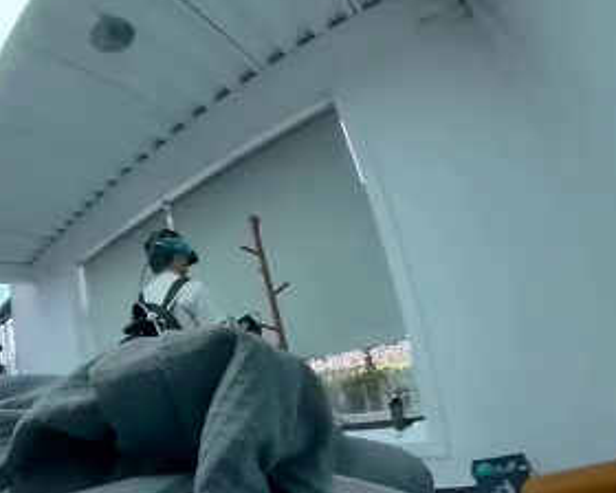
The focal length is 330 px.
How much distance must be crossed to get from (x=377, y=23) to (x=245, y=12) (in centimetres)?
84.4

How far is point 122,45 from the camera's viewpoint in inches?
52.13

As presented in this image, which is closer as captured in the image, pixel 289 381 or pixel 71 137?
pixel 289 381

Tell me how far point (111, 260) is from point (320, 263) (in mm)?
2305

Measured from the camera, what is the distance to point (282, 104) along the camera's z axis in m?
2.29

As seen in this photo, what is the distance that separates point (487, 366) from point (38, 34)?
2.91m

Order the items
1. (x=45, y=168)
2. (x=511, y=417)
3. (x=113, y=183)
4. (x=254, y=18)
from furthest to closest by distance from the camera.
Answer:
1. (x=113, y=183)
2. (x=45, y=168)
3. (x=254, y=18)
4. (x=511, y=417)

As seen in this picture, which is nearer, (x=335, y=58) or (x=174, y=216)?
(x=335, y=58)

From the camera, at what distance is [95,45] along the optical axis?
1.25m

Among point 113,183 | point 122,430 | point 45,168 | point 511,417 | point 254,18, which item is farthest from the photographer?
point 113,183

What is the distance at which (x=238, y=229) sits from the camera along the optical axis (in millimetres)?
2530

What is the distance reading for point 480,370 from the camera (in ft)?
5.03

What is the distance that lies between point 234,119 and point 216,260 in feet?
3.60

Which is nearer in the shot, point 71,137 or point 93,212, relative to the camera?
point 71,137

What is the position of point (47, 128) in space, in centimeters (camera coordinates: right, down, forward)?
(-183.3, -94.3, 195.0)

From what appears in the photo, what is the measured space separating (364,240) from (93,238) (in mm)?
2768

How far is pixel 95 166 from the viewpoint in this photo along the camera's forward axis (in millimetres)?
2584

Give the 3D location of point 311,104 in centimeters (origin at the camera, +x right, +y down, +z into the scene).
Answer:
(3.9, -94.5, 220.3)

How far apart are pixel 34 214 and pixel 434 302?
368.9 cm

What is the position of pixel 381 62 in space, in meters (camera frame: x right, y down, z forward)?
(0.481, -1.150, 2.032)

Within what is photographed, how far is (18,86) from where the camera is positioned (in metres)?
1.53

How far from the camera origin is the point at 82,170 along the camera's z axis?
255.4 cm

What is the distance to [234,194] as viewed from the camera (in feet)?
8.50
